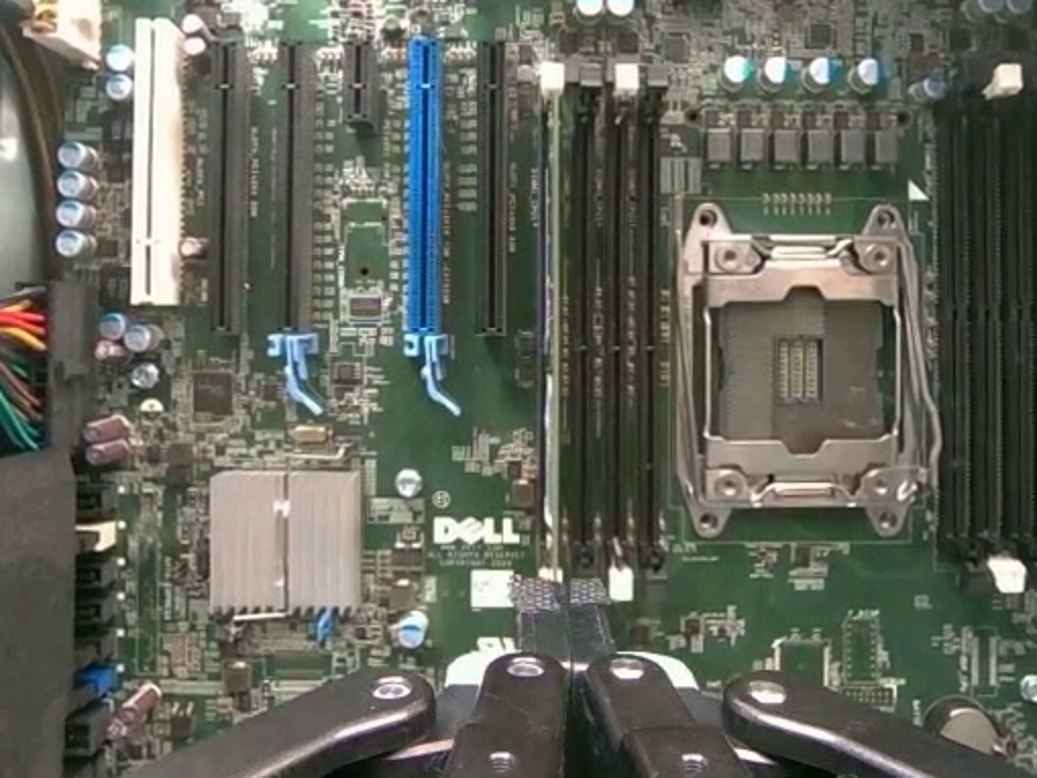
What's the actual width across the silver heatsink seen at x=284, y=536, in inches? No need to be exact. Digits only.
2
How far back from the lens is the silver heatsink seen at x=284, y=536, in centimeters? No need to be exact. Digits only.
24
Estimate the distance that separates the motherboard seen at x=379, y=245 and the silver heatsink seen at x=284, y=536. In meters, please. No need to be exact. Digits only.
0.09
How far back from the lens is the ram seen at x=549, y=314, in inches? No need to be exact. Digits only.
10
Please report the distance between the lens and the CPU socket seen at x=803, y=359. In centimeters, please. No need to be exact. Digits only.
25
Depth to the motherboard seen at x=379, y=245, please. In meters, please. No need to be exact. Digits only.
0.25
